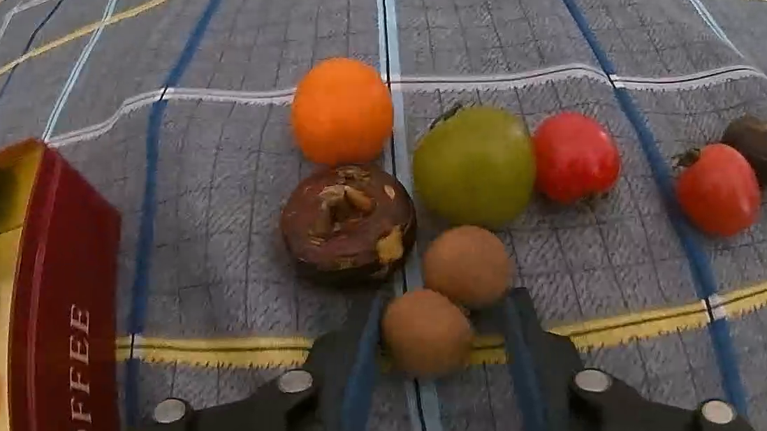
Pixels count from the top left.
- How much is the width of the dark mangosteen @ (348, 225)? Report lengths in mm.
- Roughly 40 mm.
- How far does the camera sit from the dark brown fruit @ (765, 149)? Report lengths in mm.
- Roughly 137 mm.
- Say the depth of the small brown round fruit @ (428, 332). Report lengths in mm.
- Roughly 104 mm.
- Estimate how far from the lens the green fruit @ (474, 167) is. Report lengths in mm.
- Roughly 122 mm.
